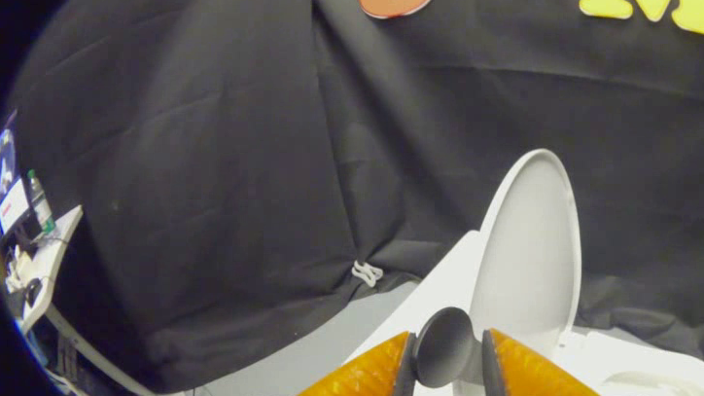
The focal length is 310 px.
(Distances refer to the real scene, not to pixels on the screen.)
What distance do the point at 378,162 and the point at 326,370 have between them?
956mm

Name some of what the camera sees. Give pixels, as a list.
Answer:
- white shelf (47,266)
- dark round knob (444,351)
- knotted white cord (366,273)

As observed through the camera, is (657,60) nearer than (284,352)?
Yes

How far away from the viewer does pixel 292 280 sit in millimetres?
1305

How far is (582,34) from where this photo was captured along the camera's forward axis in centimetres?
54.0

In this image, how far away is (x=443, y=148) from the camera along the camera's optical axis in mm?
1077

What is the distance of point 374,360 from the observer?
0.373ft

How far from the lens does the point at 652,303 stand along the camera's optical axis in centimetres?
67.0

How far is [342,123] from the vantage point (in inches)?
50.12

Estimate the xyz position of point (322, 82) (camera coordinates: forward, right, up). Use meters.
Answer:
(1.233, -0.157, 0.544)

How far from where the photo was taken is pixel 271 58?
1.074 metres

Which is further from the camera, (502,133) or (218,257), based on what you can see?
(218,257)

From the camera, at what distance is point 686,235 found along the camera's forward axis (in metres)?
0.512

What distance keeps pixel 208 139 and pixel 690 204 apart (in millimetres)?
1571

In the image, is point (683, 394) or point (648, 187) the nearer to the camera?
point (683, 394)

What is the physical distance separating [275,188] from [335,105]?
44.6cm

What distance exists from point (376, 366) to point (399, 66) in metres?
1.146

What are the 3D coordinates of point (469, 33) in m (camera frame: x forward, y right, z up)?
(0.805, 0.312, 0.600)
